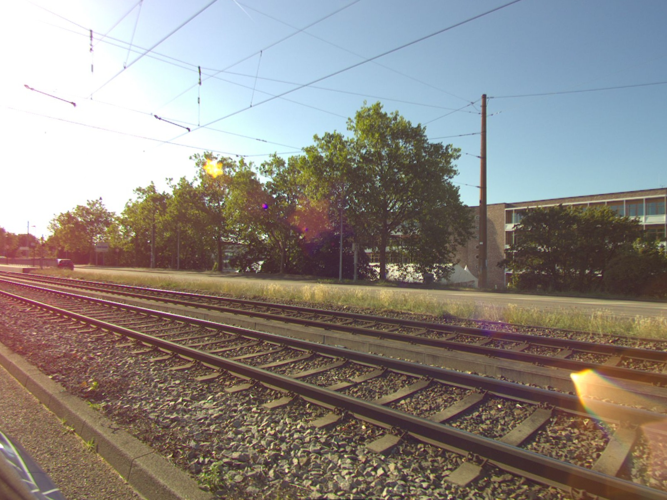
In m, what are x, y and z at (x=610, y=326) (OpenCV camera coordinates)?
(5.28, 1.43, 7.79)

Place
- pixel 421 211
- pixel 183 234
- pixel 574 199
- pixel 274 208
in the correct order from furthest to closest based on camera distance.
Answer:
pixel 574 199 > pixel 183 234 > pixel 274 208 > pixel 421 211

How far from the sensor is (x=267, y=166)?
3984 centimetres

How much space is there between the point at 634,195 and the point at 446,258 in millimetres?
50594

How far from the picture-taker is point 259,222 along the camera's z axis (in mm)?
39737

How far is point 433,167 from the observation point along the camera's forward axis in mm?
32450

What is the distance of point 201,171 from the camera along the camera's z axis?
49.3 meters

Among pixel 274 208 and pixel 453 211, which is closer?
pixel 453 211

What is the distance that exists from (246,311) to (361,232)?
27.4 meters

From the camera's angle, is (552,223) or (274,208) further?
(274,208)

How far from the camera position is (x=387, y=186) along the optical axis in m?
31.1

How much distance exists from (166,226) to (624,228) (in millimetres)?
52646

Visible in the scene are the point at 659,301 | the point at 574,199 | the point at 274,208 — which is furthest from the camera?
the point at 574,199

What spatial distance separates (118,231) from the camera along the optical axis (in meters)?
66.7

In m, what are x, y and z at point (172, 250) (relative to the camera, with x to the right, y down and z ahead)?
(-22.10, 0.10, 57.82)

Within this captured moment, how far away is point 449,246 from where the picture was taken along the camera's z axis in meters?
35.9

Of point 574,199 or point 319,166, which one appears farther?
point 574,199

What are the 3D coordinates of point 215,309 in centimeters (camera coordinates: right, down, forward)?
(-316, 156, 1129)

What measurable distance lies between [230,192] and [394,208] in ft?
64.7

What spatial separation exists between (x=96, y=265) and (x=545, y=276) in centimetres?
7520

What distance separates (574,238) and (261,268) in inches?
1341

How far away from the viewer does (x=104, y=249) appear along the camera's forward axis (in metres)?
76.9

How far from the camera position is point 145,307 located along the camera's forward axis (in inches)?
481
